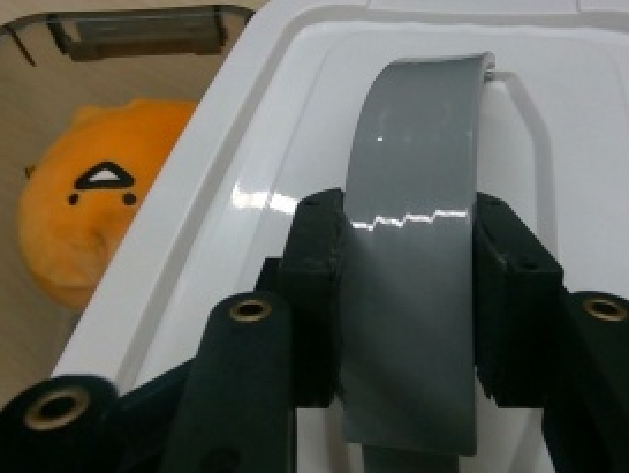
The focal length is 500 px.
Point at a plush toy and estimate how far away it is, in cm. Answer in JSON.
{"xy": [91, 178], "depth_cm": 24.1}
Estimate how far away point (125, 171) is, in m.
0.24
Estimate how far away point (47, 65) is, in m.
0.29
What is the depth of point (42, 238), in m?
0.24
